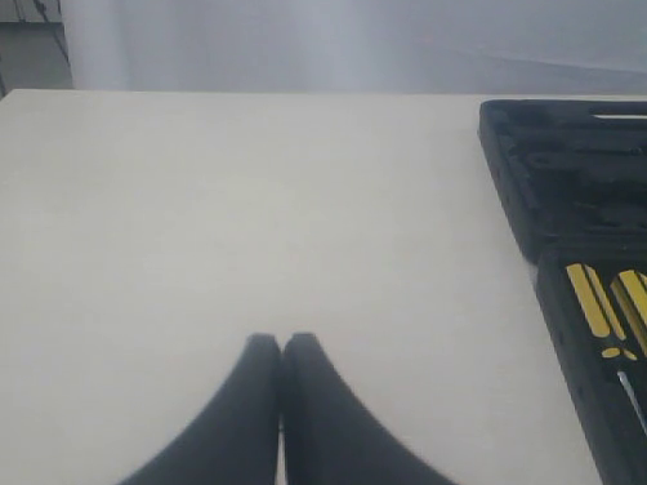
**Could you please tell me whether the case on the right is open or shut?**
The case is open.

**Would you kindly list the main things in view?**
A pale tabletop, a black case with yellow-handled tools, and dark gripper fingers.

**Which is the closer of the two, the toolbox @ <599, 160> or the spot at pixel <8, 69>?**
toolbox @ <599, 160>

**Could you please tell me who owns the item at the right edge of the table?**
I'm afraid I can't tell who owns it from the photo.

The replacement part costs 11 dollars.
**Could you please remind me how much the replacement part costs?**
The replacement part costs 11 dollars.

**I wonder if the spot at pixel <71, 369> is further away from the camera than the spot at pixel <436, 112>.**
No

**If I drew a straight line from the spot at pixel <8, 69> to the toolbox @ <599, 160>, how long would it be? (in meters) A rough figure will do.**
2.83

